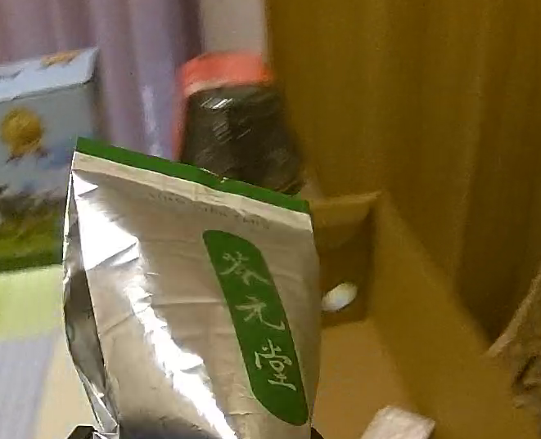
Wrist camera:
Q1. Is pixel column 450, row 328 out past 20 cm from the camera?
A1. yep

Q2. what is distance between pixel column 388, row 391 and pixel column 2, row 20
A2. roughly 136.5 cm

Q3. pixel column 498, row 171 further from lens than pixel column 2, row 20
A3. nope

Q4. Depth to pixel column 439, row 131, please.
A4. roughly 83.9 cm

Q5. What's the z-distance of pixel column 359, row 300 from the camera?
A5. roughly 52.8 cm

